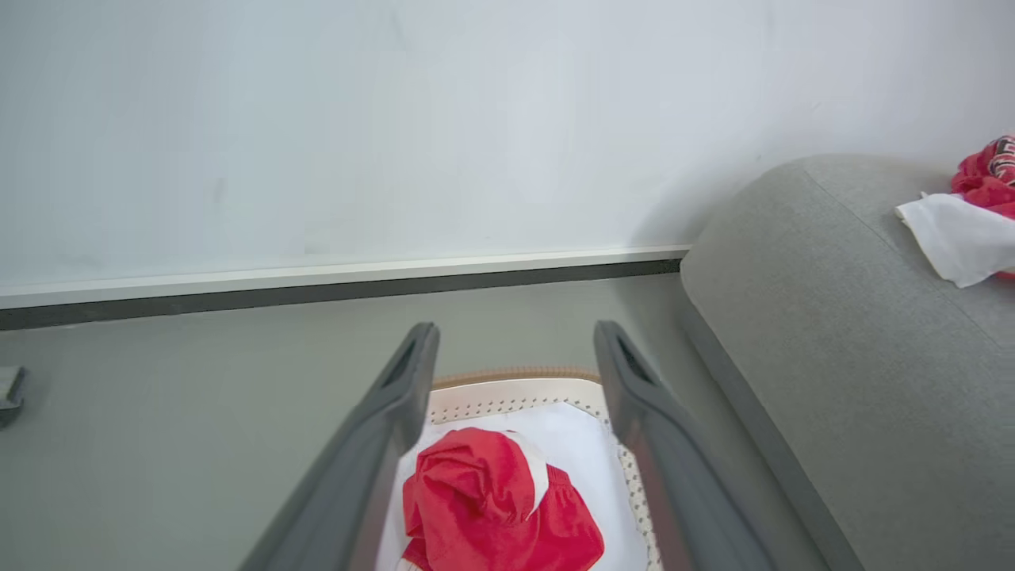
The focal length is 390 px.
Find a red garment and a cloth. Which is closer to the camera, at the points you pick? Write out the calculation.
Red garment: pixel (470, 494), depth ~ 29.5 cm
Cloth: pixel (568, 434), depth ~ 44.6 cm
Comparison: 29.5 < 44.6
Closer to the camera: red garment
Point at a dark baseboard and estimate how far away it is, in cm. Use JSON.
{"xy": [523, 278], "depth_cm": 68.9}
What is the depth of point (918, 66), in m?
0.545
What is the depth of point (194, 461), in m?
0.426
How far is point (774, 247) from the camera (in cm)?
46.0
